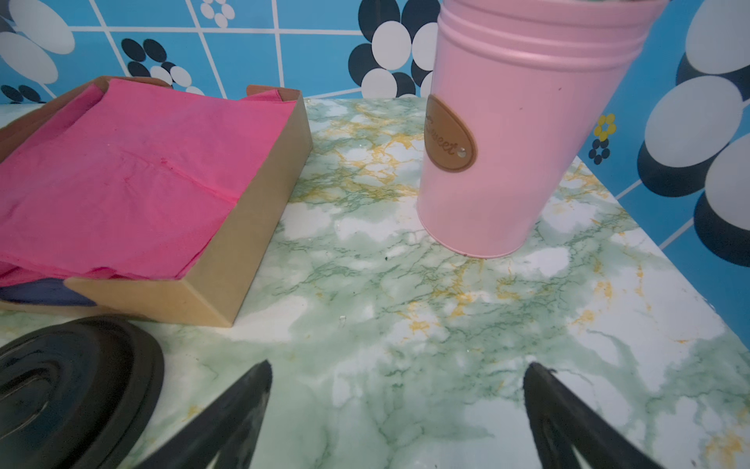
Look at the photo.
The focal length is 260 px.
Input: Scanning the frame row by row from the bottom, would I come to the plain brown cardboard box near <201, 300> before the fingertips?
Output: no
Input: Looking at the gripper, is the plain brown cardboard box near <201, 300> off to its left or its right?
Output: left
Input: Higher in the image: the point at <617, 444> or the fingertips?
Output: the fingertips
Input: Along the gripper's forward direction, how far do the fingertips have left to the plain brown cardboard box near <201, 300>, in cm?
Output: 5.2 centimetres
